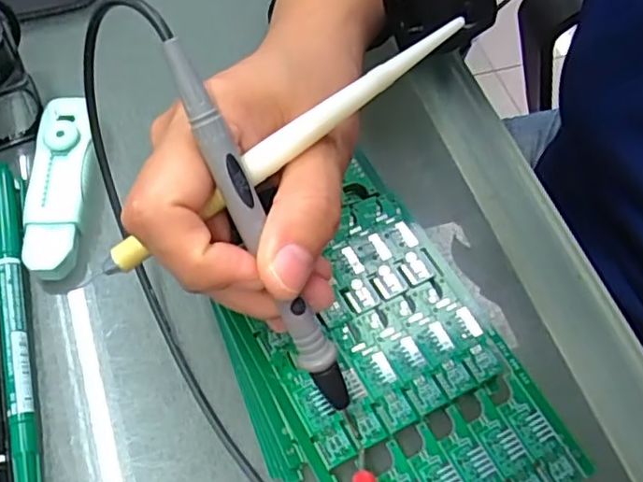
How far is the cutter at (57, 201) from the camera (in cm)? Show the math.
Opposite edges: (68, 97), (44, 280)
Real size across the line of sight ≈ 8.1 cm
Size in pixels = √((68 - 44)² + (280 - 97)²) = 185 px
Focal length ≈ 620 px
Depth = focal length × real size / size in pixels = 620 × 8.1 / 185 = 27.1 cm
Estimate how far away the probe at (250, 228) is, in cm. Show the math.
Opposite edges: (163, 42), (342, 410)
Real size across the line of sight ≈ 12.8 cm
Size in pixels = √((342 - 163)² + (410 - 42)²) = 409 px
Depth = focal length × real size / size in pixels = 620 × 12.8 / 409 = 19.4 cm
